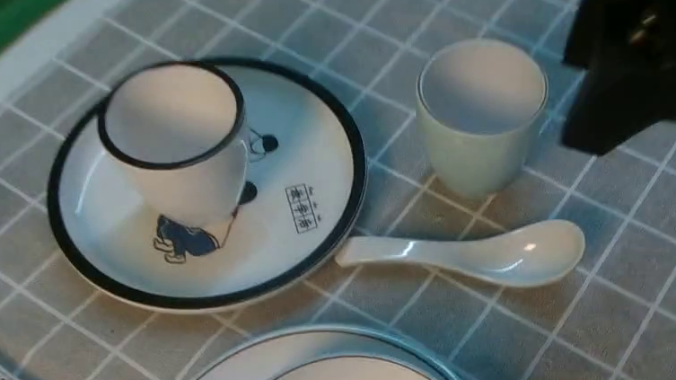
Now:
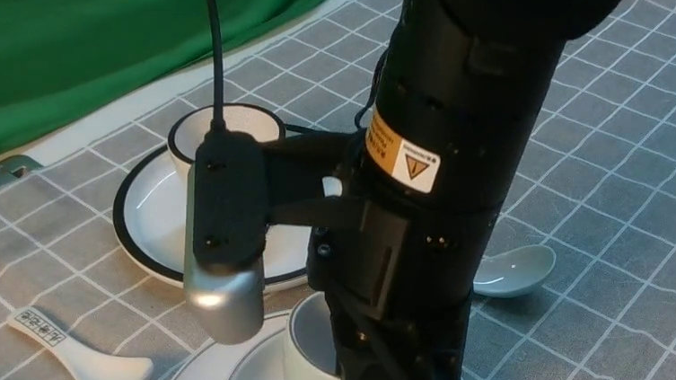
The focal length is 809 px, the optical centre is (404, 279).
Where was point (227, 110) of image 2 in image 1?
[168, 75]
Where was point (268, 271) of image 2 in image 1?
[244, 270]
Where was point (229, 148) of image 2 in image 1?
moved
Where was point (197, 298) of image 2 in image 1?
moved
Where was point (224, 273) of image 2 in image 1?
moved
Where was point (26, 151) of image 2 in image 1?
out of view
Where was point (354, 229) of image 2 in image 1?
moved
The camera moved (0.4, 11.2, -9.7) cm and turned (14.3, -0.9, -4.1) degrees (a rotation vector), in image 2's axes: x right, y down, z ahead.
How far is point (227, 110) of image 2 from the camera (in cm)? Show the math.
Same point in image 1: (168, 75)
Lens distortion: small
With the camera's turn undone = (168, 75) rotated by (-14.3, 0.9, 4.1) degrees = (197, 266)
Disparity in y = 266 - 110 = 156 px
Pixels from centre = 266 - 279 = -13 px
Depth = (focal length × move down - pixels from centre × move ahead) / disparity = (809 × 11.2 - (-13) × (-9.7)) / 156 = (9060.8 - 126.1) / 156 = 8934.7 / 156 = 57.3 cm
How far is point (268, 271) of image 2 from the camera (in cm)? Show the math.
Same point in image 1: (244, 270)
Lens distortion: small
With the camera's turn undone = (244, 270) rotated by (-14.3, 0.9, 4.1) degrees = (247, 464)
Disparity in y = 464 - 271 = 193 px
Pixels from centre = 464 - 279 = 185 px
Depth = (focal length × move down - pixels from centre × move ahead) / disparity = (809 × 11.2 - 185 × (-9.7)) / 193 = (9060.8 - (-1794.5)) / 193 = 10855.3 / 193 = 56.2 cm
